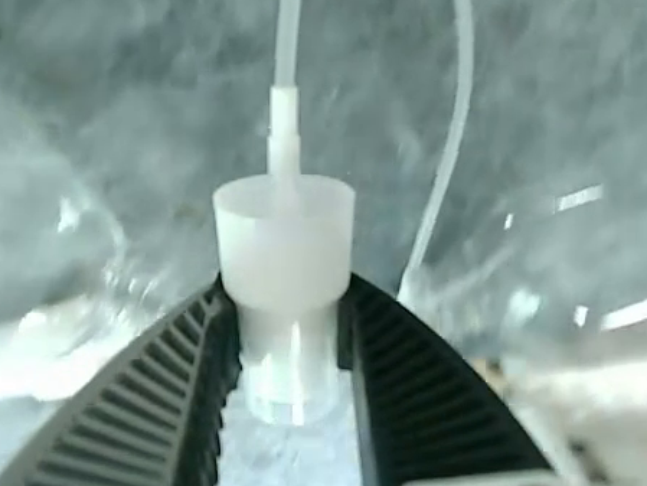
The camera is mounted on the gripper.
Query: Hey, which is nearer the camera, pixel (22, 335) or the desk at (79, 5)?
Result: Should be the desk at (79, 5).
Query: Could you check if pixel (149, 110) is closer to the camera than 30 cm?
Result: Yes
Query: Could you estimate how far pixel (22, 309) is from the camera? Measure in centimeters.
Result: Looks like 16.3 cm.
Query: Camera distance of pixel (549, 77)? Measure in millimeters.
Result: Approximately 142 mm.
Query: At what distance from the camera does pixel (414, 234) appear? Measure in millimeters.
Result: Estimated at 164 mm.
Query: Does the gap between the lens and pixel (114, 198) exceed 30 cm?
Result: No
